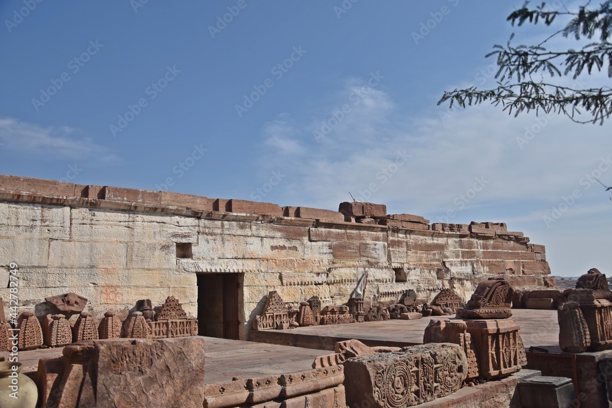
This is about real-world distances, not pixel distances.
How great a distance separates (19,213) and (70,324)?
179 cm

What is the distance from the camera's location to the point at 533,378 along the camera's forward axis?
18.4 feet

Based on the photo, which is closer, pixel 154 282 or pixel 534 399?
pixel 534 399

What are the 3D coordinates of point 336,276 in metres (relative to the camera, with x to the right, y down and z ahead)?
(0.68, 1.63, 11.09)

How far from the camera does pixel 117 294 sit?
786cm

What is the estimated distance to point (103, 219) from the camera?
26.0 feet

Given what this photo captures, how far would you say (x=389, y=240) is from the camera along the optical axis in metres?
12.5

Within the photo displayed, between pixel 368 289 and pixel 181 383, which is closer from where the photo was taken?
pixel 181 383

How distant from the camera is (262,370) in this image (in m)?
4.80

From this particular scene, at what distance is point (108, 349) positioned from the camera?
2.81 meters

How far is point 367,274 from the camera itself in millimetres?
11703

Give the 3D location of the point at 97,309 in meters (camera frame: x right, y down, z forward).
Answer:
(-3.24, 1.64, 7.62)

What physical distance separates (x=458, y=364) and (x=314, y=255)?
591 centimetres

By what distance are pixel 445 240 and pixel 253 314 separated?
6864 millimetres

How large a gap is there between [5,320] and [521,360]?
668 centimetres

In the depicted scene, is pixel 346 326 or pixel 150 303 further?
pixel 346 326

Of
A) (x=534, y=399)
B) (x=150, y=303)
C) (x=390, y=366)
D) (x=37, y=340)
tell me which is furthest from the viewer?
(x=150, y=303)

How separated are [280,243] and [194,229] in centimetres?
200

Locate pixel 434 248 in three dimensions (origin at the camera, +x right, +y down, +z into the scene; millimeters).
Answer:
(3589, 1234, 13742)

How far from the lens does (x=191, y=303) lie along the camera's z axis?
8.77 m

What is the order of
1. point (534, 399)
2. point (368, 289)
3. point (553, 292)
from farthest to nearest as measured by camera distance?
point (553, 292) > point (368, 289) > point (534, 399)

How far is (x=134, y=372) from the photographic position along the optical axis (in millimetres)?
2883

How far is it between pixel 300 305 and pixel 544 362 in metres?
4.90
